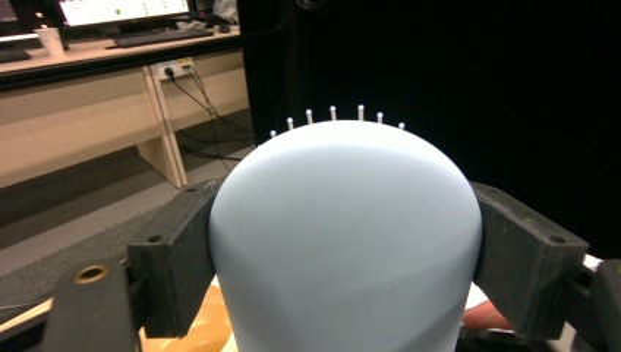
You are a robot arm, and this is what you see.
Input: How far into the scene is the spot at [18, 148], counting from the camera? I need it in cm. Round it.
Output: 122
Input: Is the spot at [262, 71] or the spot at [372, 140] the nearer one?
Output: spot at [372, 140]
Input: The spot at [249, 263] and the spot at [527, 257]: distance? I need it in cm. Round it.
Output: 7
